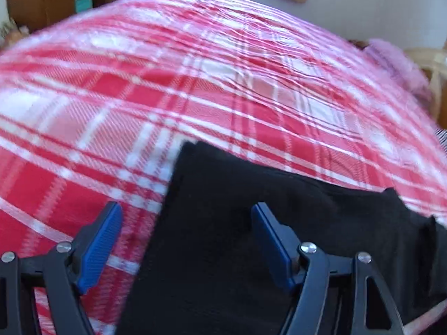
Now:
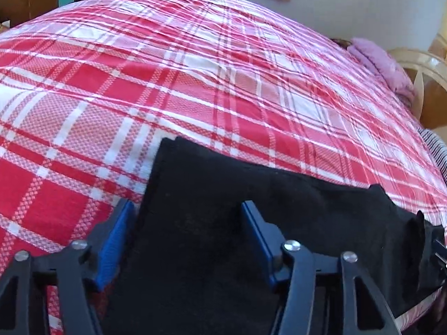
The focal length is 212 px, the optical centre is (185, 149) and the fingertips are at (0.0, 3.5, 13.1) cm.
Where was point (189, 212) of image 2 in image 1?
[205, 213]
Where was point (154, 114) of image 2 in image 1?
[173, 119]
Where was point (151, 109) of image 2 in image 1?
[171, 114]
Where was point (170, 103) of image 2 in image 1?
[190, 108]
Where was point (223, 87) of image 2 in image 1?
[241, 92]
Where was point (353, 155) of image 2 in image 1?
[368, 159]
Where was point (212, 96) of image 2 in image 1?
[230, 101]
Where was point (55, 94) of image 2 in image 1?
[78, 101]
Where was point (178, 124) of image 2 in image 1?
[197, 129]
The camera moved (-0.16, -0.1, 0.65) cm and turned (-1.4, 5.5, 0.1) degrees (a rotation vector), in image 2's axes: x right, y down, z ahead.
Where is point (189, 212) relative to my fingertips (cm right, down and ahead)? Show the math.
Match in image 1: (205, 213)
Lens distortion: small
Corrected for the turn = (205, 213) rotated by (1.4, -5.5, -0.1) degrees = (185, 207)
Shift in y = 207 - 212 = -5 px, too small to triangulate
Depth: about 10.8 cm
Right of the camera = (x - centre x) * depth / focal length = (189 - 185) * 10.8 / 212 = 0.2 cm
Down from the camera = (y - centre y) * depth / focal length = (212 - 149) * 10.8 / 212 = 3.2 cm
Offset = (right, down, depth) - fingertips = (0.2, 3.2, 10.8) - (0.0, 3.5, 13.1) = (0.2, -0.3, -2.3) cm
Between the fingers? yes
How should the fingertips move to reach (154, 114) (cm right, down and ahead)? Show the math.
Match in image 1: (173, 119)
Lens distortion: small
Corrected for the turn = (173, 119) rotated by (1.4, -5.5, -0.1) degrees = (152, 113)
Shift in x = 152 - 154 = -2 px, too small to triangulate
Depth: about 16.3 cm
Right of the camera = (x - centre x) * depth / focal length = (154 - 185) * 16.3 / 212 = -2.4 cm
Down from the camera = (y - centre y) * depth / focal length = (114 - 149) * 16.3 / 212 = -2.7 cm
Offset = (right, down, depth) - fingertips = (-2.4, -2.7, 16.3) - (0.0, 3.5, 13.1) = (-2.4, -6.2, 3.2) cm
Between the fingers? no
